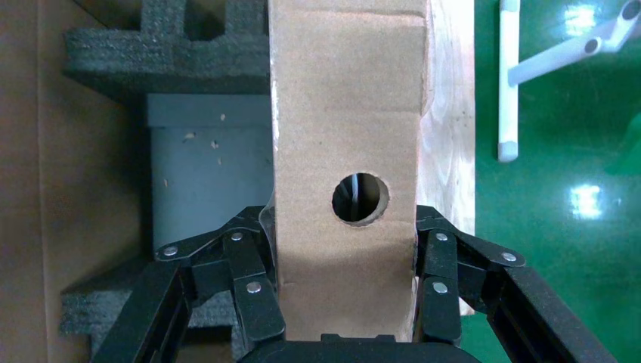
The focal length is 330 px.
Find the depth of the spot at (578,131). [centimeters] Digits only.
127.1
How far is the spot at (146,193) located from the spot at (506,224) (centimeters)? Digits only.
127.0
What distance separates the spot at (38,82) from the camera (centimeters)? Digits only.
29.2
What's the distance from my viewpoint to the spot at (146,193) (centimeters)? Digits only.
44.8
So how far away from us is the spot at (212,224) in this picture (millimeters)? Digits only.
429
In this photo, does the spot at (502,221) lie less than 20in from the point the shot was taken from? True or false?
False.
